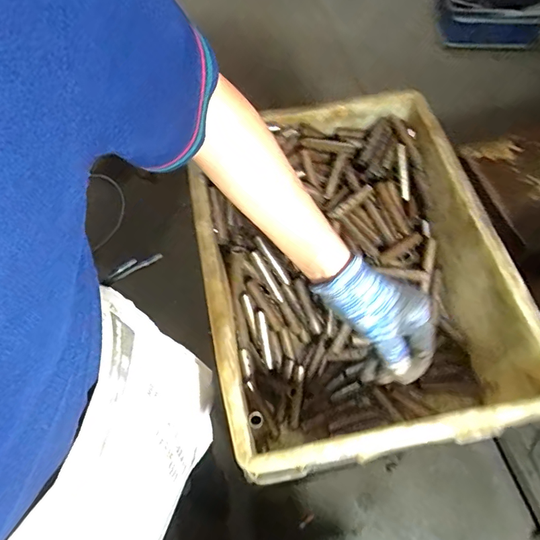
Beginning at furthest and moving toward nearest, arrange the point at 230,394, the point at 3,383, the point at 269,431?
the point at 269,431
the point at 230,394
the point at 3,383

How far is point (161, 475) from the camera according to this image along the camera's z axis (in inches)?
17.48

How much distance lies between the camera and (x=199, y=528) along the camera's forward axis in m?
1.11

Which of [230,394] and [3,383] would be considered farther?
[230,394]

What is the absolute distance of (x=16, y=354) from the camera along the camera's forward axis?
18.8cm

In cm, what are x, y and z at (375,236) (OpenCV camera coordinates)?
(15.3, -4.9, 64.1)

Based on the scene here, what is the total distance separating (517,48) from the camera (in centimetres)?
229.3

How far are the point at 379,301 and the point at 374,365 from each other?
3.56 inches

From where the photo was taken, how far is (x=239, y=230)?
60.5cm

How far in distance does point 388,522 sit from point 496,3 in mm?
2257

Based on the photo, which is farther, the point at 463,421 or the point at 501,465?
the point at 501,465

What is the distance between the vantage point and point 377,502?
113.8cm

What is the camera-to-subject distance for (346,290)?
1.250ft

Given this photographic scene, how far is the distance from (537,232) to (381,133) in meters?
0.63

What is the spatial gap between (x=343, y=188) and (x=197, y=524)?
929mm

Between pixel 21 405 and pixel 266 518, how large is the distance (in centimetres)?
109.7

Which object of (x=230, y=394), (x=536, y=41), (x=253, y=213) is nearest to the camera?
(x=253, y=213)

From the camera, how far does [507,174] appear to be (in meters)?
1.12

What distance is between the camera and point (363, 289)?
0.38 meters

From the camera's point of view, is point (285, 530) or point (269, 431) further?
point (285, 530)

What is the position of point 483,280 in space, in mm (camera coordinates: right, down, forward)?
(270, 13, 562)

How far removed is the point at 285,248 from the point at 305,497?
95.8 cm

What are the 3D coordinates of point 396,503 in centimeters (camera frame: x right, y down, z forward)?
(32.2, 59.3, 112.1)
